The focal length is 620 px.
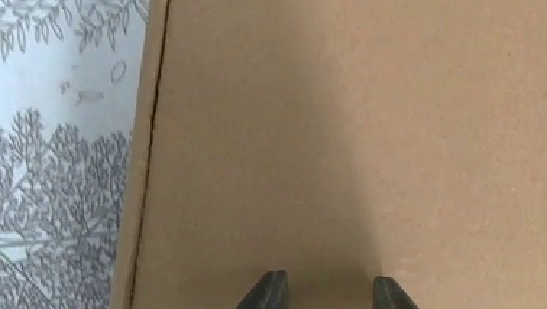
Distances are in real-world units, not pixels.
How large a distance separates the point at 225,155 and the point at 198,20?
0.117 feet

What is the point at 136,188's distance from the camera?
0.165 meters

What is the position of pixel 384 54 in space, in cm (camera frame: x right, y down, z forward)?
(3.0, -2.7, 16.7)

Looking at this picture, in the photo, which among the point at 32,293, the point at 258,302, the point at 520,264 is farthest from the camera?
the point at 32,293

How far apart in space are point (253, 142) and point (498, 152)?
2.58 inches

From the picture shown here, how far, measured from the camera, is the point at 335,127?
0.166 metres

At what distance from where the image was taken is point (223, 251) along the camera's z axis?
0.163m

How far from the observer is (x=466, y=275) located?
162 millimetres

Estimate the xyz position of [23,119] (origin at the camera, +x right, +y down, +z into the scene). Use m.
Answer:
(-0.082, -0.011, 0.218)

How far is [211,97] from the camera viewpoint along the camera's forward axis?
167 mm

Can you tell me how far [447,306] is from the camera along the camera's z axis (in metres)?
0.162

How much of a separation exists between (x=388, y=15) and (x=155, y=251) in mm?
88

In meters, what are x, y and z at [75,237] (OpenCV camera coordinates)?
(-0.065, 0.028, 0.214)

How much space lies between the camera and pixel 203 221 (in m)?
0.164

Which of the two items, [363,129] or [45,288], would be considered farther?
[45,288]

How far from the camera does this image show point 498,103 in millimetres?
164

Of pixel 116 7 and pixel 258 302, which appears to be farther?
pixel 116 7

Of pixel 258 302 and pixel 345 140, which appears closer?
pixel 258 302

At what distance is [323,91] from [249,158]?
2.6 cm

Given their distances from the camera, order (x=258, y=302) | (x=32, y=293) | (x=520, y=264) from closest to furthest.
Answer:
(x=258, y=302) → (x=520, y=264) → (x=32, y=293)

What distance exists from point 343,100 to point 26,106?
4.44 inches

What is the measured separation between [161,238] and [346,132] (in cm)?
5.6

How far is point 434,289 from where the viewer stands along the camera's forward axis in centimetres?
16.2
